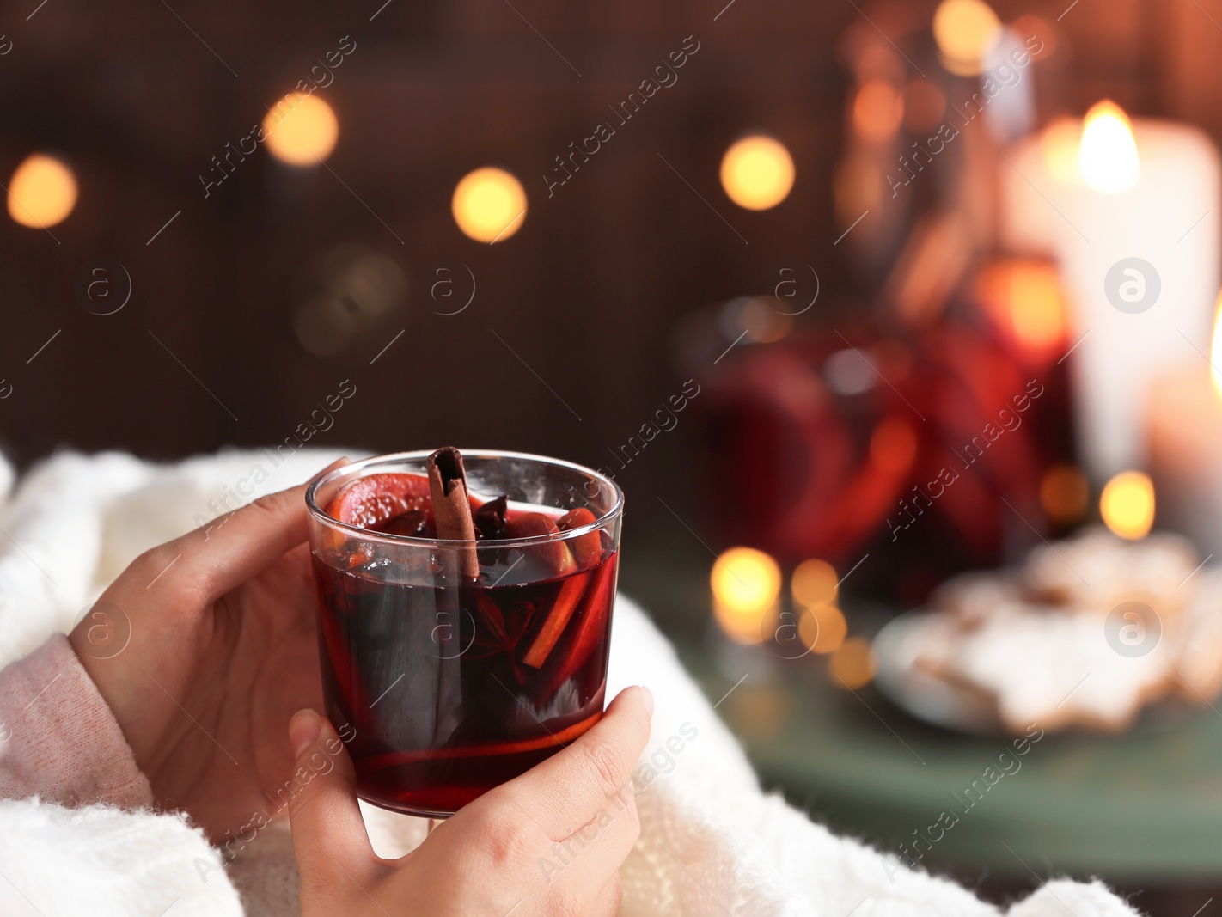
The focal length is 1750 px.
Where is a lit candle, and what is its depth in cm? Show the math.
Pixel: (1123, 259)
Edge pixels: (1115, 105), (1131, 465)
Apparent span = √((1131 - 1115)² + (465 - 105)²) = 360 px
Actual span ≈ 14.8 cm
Distance = focal length · actual span / apparent span = 1750 · 14.8 / 360 = 71.9 cm
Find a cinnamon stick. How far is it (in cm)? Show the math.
Pixel: (453, 504)
Edge pixels: (439, 449), (471, 577)
Apparent span = √((471 - 439)² + (577 - 449)²) = 132 px
Actual span ≈ 3.4 cm
Distance = focal length · actual span / apparent span = 1750 · 3.4 / 132 = 45.1 cm
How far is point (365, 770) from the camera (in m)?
0.467
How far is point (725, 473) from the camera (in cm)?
70.4
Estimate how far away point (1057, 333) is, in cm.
71.3
